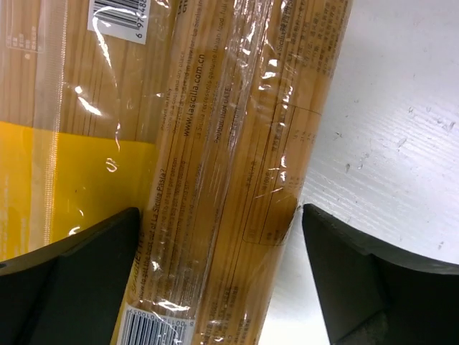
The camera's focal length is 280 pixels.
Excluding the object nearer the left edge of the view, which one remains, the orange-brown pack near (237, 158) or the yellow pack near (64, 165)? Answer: the orange-brown pack
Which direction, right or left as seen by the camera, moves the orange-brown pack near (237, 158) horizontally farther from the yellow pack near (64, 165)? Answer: right
